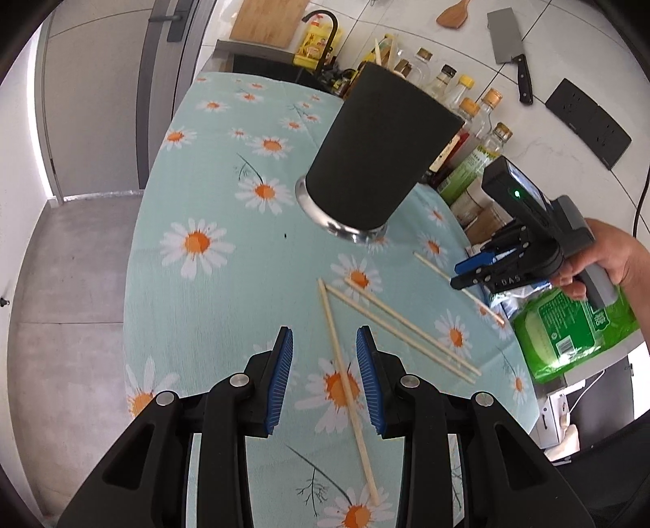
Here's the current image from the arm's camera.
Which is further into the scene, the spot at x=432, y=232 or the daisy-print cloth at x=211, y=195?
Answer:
Farther: the spot at x=432, y=232
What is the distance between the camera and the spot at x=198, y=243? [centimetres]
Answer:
Approximately 18.4 centimetres.
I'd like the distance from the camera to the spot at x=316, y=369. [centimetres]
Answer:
Around 16.9 centimetres.
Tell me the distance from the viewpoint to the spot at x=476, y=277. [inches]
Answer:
The spot at x=476, y=277 sits about 9.4 inches away.
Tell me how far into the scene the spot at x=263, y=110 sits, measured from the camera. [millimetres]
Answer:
It's roughly 367 millimetres from the lens.
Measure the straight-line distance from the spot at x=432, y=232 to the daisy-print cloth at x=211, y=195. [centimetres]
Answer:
Roughly 29.7 centimetres.
